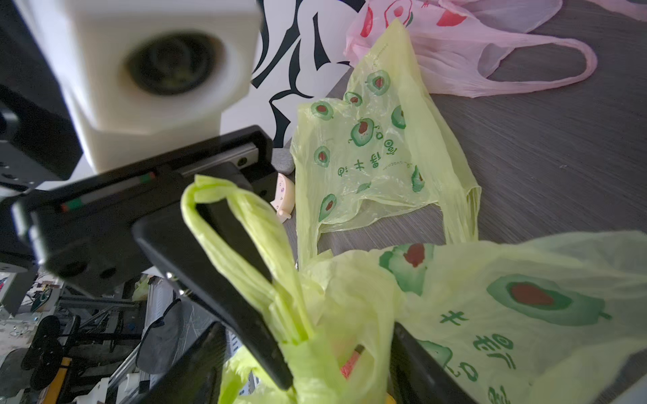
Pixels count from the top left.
**Question:** How far do you reckon the point at [330, 230] is from the point at [141, 176], in cm? Just the number.
**Answer:** 36.5

**Question:** distance from camera to the point at [330, 230], in cm? Just the number.
**Answer:** 43.6

**Question:** Quick one: depth of the point at [141, 176], in cm? Just the number.
**Answer:** 9.2

**Question:** Which lies at a shorter distance from the camera: the point at [270, 196] or the point at [530, 168]?
**Answer:** point at [270, 196]

